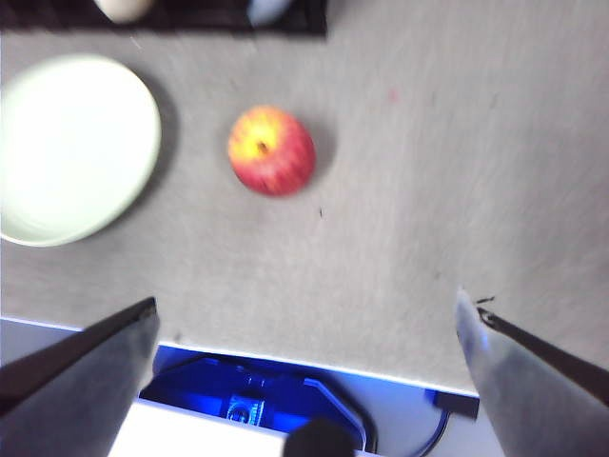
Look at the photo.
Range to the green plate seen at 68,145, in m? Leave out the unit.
0.438
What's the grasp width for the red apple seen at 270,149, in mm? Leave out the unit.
74
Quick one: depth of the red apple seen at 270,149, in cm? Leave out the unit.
33.9
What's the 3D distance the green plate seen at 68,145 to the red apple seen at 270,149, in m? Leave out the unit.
0.238
